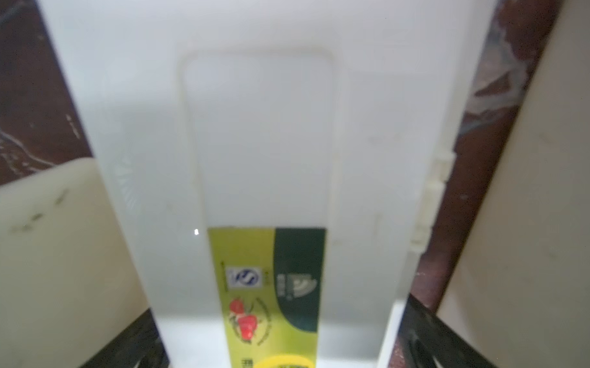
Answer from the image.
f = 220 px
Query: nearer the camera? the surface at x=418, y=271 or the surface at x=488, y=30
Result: surface at x=488, y=30
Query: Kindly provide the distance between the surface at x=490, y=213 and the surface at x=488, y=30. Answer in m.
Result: 0.060
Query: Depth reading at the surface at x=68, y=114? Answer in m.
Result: 0.074
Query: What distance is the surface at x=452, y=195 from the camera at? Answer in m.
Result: 0.089
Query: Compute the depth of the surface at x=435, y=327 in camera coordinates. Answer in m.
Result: 0.073
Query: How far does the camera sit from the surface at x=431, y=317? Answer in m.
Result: 0.078
